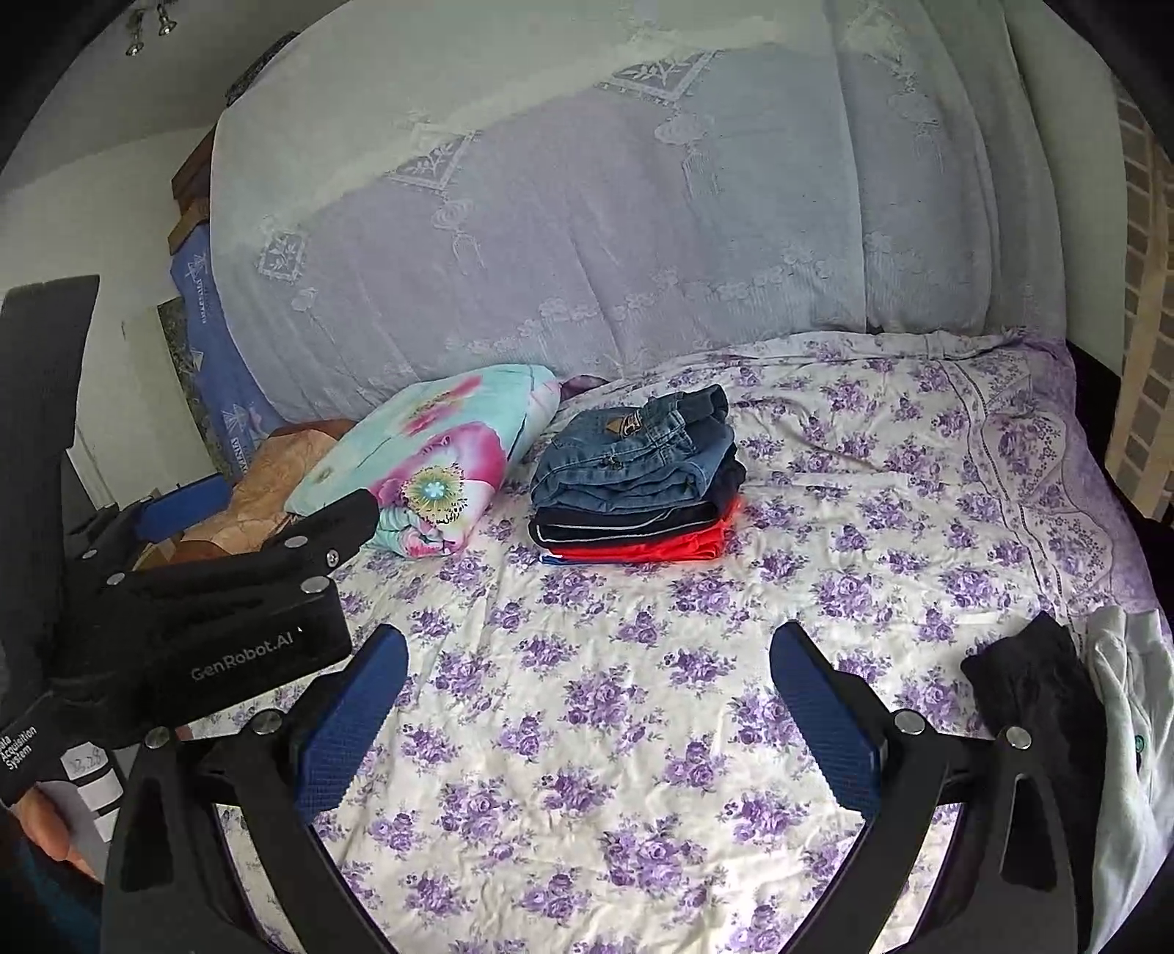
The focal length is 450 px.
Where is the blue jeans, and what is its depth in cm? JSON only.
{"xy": [654, 455], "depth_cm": 50.0}
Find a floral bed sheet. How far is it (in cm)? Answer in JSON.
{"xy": [588, 770], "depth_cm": 34.5}
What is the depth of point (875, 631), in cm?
37.9
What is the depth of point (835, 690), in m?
0.083
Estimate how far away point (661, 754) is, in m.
0.343
